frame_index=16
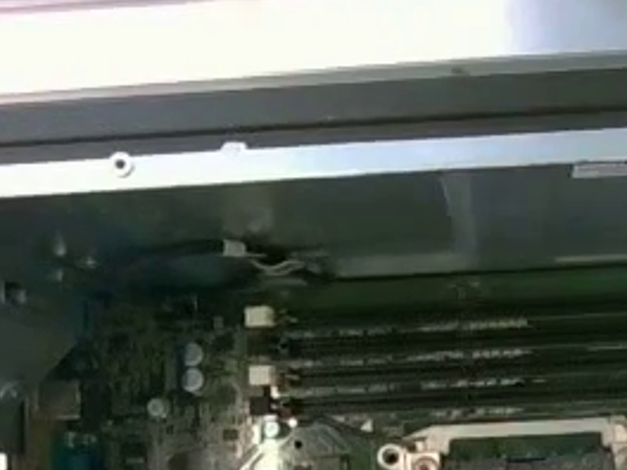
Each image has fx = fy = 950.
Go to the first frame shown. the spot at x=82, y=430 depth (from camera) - 34.3 centimeters
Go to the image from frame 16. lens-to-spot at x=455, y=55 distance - 36.7 centimeters
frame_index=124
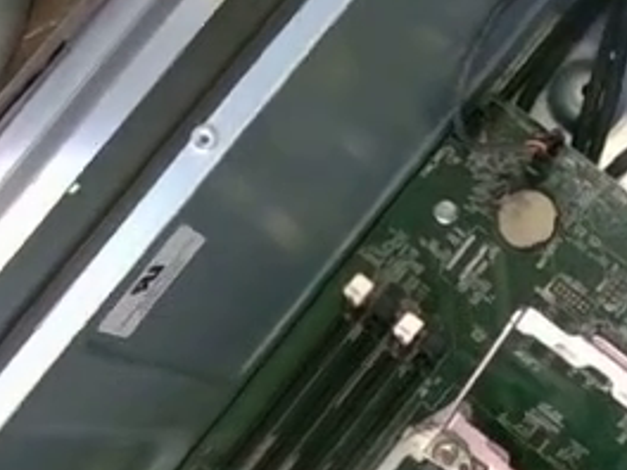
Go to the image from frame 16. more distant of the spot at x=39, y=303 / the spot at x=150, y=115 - the spot at x=39, y=303
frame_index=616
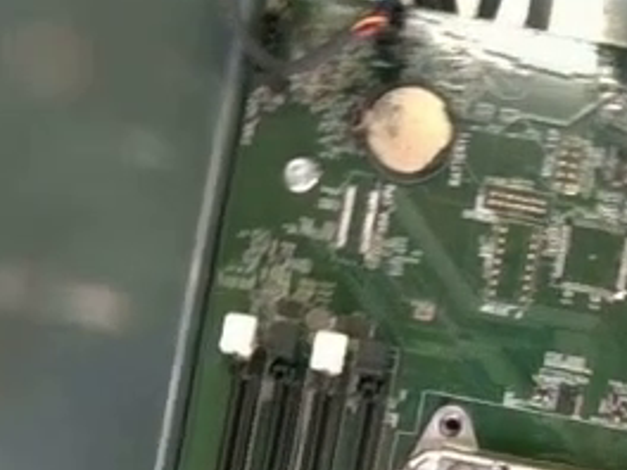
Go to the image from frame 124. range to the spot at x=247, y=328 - 29.9 centimeters
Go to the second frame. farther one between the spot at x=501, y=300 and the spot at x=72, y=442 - the spot at x=501, y=300
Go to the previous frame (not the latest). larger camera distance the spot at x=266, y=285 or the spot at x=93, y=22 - the spot at x=93, y=22
